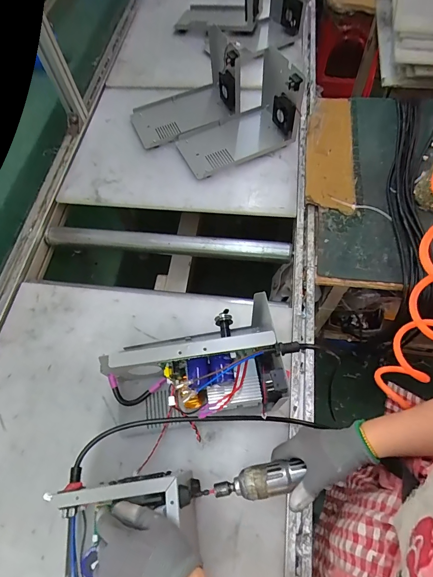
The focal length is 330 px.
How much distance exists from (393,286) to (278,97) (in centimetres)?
51.0

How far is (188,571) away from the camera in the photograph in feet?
1.139

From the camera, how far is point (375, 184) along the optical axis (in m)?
0.840

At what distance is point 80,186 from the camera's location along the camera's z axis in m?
0.834

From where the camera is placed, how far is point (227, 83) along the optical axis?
834 millimetres

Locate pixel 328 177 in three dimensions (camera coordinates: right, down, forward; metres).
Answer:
(0.273, -0.272, 0.813)

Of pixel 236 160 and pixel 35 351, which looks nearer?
pixel 35 351

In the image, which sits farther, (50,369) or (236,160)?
(236,160)

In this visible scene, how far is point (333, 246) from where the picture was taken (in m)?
0.736

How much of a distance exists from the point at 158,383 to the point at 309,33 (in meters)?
1.046

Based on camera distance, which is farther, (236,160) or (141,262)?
(141,262)

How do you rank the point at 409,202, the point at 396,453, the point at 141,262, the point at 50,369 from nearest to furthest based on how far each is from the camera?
the point at 396,453, the point at 50,369, the point at 409,202, the point at 141,262

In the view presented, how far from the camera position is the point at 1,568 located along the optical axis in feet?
1.696

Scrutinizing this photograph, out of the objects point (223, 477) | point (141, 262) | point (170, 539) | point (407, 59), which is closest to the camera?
point (170, 539)

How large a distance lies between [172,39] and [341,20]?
3.117 ft

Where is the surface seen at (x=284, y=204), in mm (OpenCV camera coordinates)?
(159, -196, 776)

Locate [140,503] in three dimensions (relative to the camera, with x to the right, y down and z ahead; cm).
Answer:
(-9.5, 26.8, 41.6)

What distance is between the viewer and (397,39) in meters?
0.962

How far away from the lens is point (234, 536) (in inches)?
20.19

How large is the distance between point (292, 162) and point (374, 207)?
227mm

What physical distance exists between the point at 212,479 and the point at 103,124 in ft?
2.882

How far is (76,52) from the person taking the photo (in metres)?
1.093

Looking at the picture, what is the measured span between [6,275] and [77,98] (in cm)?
48.8
